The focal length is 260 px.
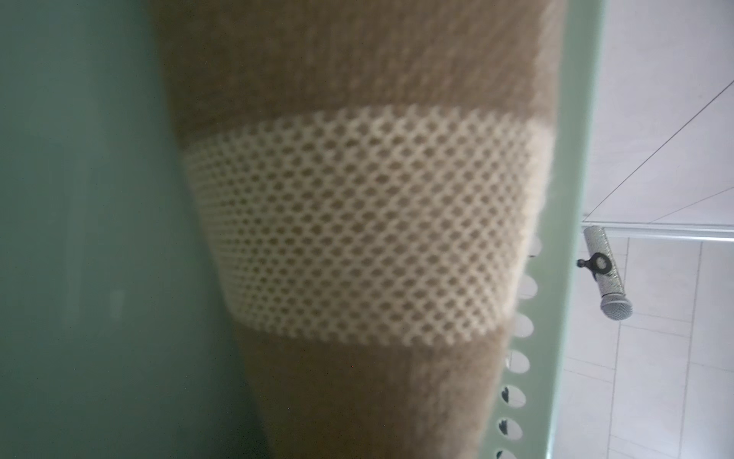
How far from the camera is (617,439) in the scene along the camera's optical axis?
2.410 ft

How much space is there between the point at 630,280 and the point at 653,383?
265 millimetres

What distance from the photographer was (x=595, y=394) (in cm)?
76.3

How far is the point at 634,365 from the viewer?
28.23 inches

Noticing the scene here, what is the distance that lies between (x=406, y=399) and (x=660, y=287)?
3.335ft

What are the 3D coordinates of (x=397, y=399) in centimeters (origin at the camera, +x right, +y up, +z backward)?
(0.8, -3.0, -5.1)

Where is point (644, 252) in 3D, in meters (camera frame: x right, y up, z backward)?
(0.779, -0.037, -0.695)

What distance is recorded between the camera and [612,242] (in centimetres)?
73.2

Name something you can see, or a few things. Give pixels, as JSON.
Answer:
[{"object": "rolled scarf", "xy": [358, 222]}]

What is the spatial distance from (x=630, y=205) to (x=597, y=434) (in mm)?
692

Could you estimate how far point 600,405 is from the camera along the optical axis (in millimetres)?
756

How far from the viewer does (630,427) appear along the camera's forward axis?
72.2 cm

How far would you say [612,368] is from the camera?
29.29 inches

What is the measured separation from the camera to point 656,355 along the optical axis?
27.20 inches

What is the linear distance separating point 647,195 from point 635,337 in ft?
1.72
